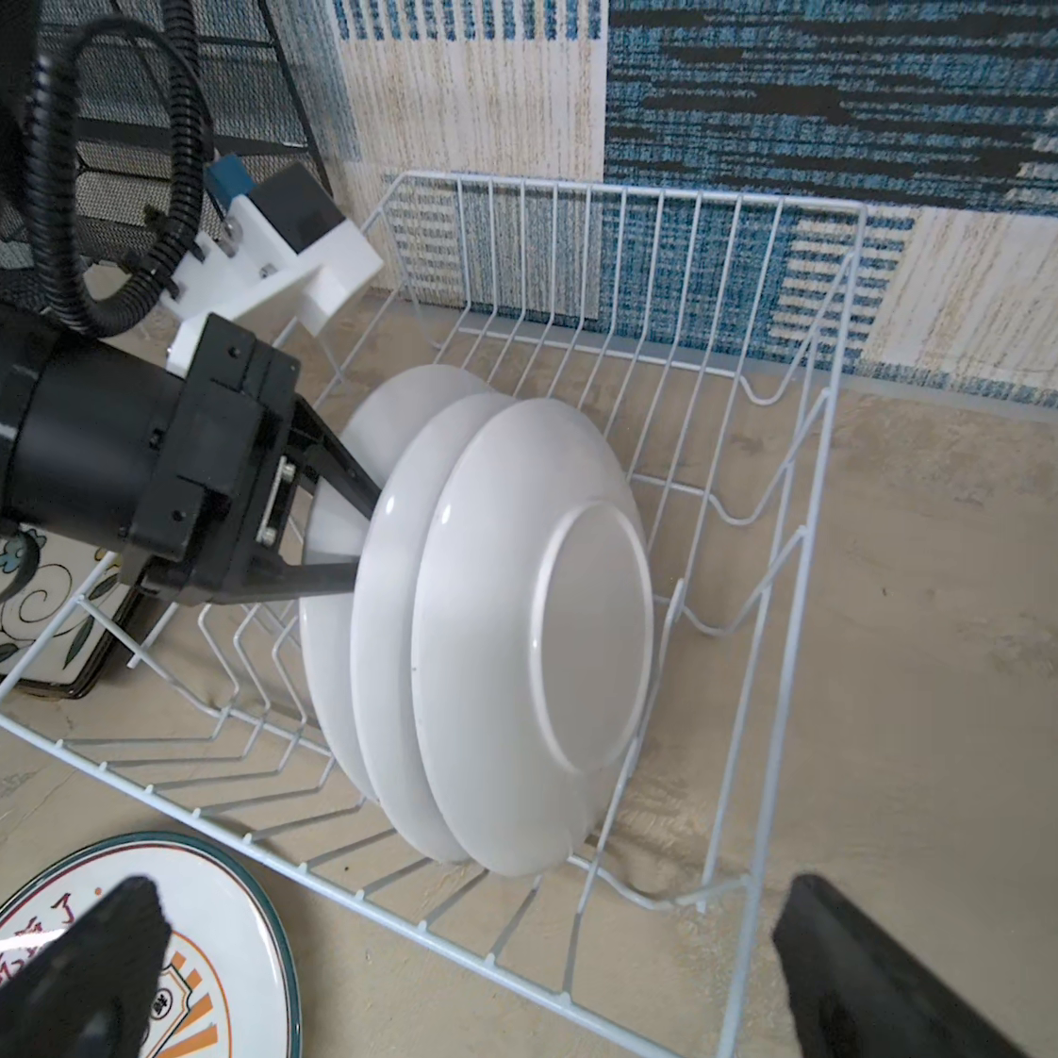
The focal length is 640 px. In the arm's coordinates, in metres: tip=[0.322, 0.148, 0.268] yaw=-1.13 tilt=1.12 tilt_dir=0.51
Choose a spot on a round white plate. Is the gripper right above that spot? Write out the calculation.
Round white plate: at (536, 583)
Spot straight below the gripper: (546, 1021)
Error right in the image ≈ 0.013 m
Error up in the image ≈ 0.120 m
Image right, in the arm's axes = (cos(yaw), sin(yaw)) = (cos(-1.13), sin(-1.13)) = (0.427, -0.904)
Image up, in the arm's axes = (-sin(yaw), cos(yaw)) = (0.904, 0.427)
Move = error right × image right + error up × image up = 0.013 × (0.427, -0.904) + 0.120 × (0.904, 0.427) = (0.114, 0.039) m
Target = tip + move = (0.322, 0.148) + (0.114, 0.039) = (0.436, 0.187) m
Distance to move = √(0.114² + 0.039²) = 0.120 m
Lined up (within 0.02 m)? 0.120 ≥ 0.02, so no
